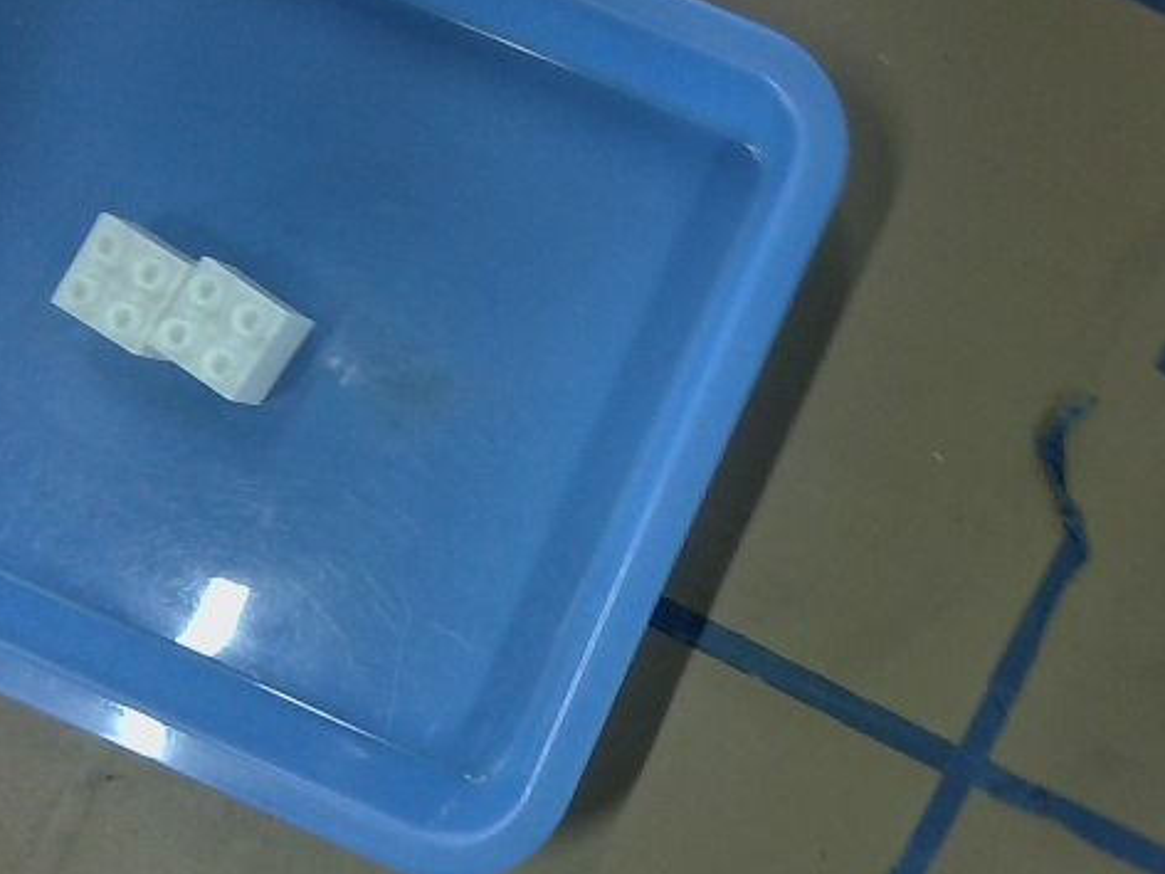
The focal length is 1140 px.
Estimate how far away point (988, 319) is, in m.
0.348
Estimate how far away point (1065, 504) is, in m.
0.347
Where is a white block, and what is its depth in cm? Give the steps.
Pixel: (124, 275)
Endpoints: (100, 331), (151, 238)
Apparent size = √((151 − 100)² + (331 − 238)²) = 106 px
Actual size ≈ 3.2 cm
Depth = focal length × actual size ÷ apparent size = 1140 × 3.2 ÷ 106 = 34.4 cm
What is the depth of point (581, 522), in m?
0.355
